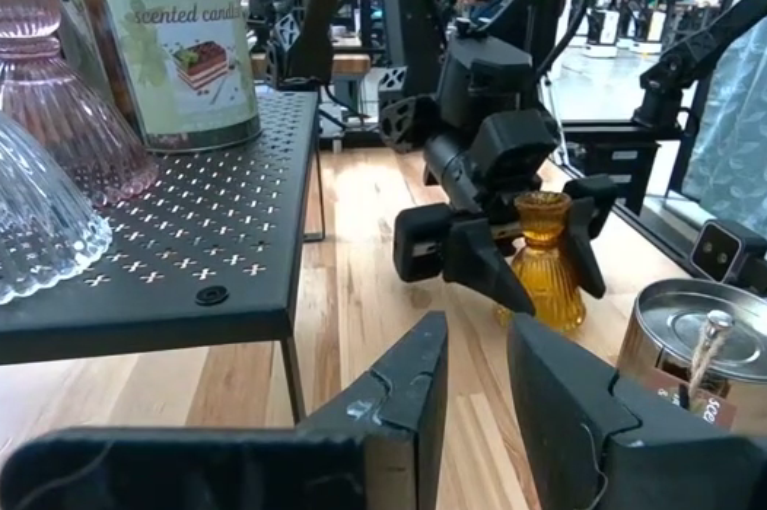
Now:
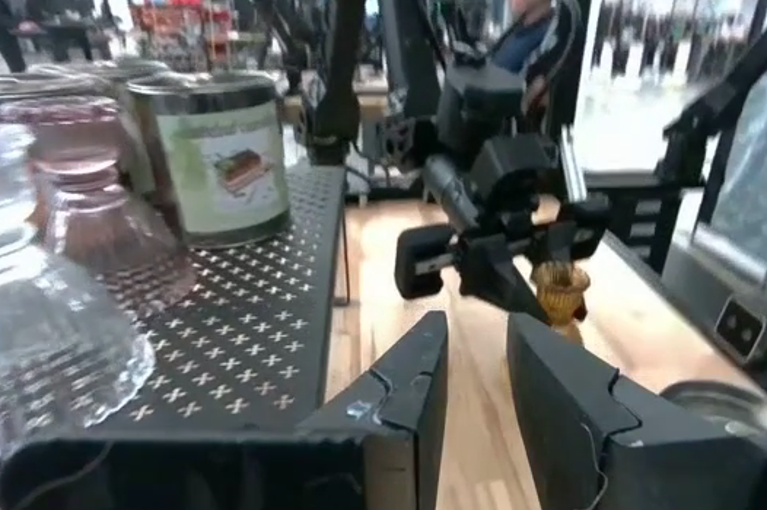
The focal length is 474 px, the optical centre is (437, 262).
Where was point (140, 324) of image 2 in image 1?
[96, 211]
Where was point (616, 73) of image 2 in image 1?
[591, 39]
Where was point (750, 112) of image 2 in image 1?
[723, 74]
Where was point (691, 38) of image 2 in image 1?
[666, 7]
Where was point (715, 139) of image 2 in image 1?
[690, 92]
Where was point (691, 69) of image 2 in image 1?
[666, 35]
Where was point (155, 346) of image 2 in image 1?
[112, 228]
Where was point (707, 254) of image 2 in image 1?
[679, 218]
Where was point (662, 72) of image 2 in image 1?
[637, 39]
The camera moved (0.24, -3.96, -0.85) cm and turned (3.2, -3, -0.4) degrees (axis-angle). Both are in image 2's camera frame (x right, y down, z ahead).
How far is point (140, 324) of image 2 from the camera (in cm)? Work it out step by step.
Match in image 1: (96, 211)
Lens distortion: small
Without the rotation = (96, 211) rotated by (-3.2, 3, 0.4) degrees = (134, 237)
Disparity in y = 237 - 324 = -87 px
Pixels from centre = 237 - 262 = -25 px
Depth = (focal length * move down - pixels from centre * move ahead) / disparity = (474 * (-3.96) - (-25) * (-0.85)) / (-87) = (-1877.04 - 21.25) / (-87) = -1898.29 / (-87) = 21.8 cm
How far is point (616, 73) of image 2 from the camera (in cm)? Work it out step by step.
Match in image 1: (591, 39)
Lens distortion: small
Without the rotation = (591, 39) rotated by (-3.2, 3, 0.4) degrees = (616, 68)
Disparity in y = 68 - 73 = -5 px, too small to triangulate
Depth by eye: about 401.8 cm
